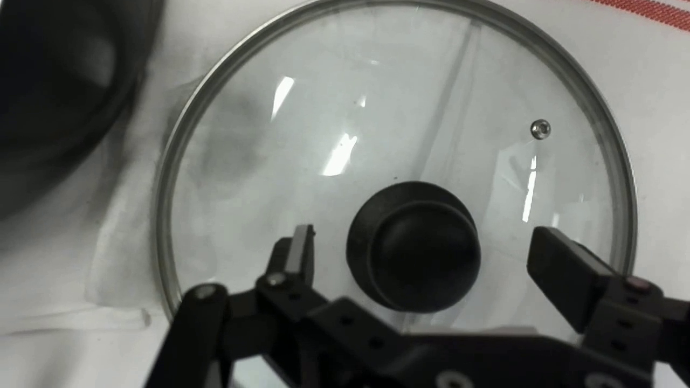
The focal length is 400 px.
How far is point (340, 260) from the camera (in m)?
0.209
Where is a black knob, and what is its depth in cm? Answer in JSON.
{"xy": [426, 258], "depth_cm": 17.3}
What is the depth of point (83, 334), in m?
0.207
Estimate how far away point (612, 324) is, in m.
0.091
